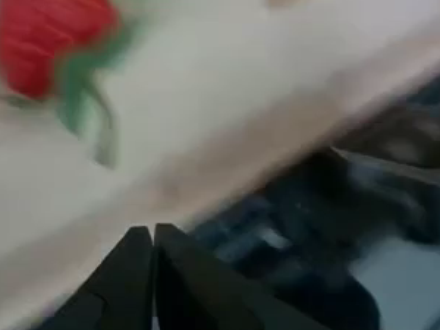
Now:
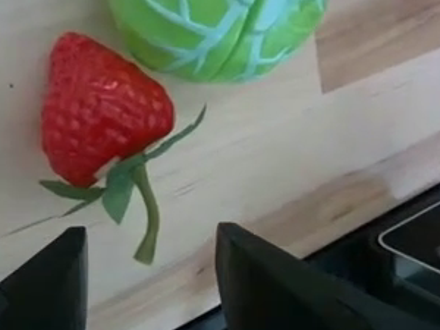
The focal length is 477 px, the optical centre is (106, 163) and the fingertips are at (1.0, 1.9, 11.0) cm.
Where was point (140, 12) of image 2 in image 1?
out of view
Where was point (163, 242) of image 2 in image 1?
[127, 156]
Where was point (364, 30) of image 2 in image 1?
out of view
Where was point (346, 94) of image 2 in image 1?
[292, 9]
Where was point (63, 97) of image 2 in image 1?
[11, 6]
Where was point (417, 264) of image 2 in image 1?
[368, 165]
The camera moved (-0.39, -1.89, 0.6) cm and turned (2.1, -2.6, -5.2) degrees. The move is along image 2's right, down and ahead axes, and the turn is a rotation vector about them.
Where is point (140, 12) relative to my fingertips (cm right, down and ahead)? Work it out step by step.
In image 1: out of view, so can't triangulate
Estimated depth ≈ 9.8 cm
Right of the camera = (x - centre x) · depth / focal length = (140 - 106) · 9.8 / 477 = 0.7 cm
Down from the camera = (y - centre y) · depth / focal length = (12 - 163) · 9.8 / 477 = -3.1 cm
Offset = (right, down, depth) - fingertips = (0.7, -3.1, 9.8) - (1.0, 1.9, 11.0) = (-0.3, -5.0, -1.2) cm
Between the fingers? no
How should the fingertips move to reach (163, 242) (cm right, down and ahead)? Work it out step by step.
In image 1: (127, 156)
Lens distortion: small
Corrected for the turn = (127, 156) rotated by (-2.1, 2.6, 5.2) degrees = (148, 176)
Disparity in y = 176 - 242 = -66 px
Pixels from centre = 176 - 163 = 13 px
Depth = (focal length · move down - pixels from centre · move ahead) / disparity = (477 · (-1.89) - 13 · 0.6) / (-66) = (-901.53 - 7.8) / (-66) = -909.33 / (-66) = 13.8 cm
Right of the camera = (x - centre x) · depth / focal length = (163 - 106) · 13.8 / 477 = 1.6 cm
Down from the camera = (y - centre y) · depth / focal length = (242 - 163) · 13.8 / 477 = 2.3 cm
Offset = (right, down, depth) - fingertips = (1.6, 2.3, 13.8) - (1.0, 1.9, 11.0) = (0.6, 0.4, 2.8) cm
Between the fingers? no
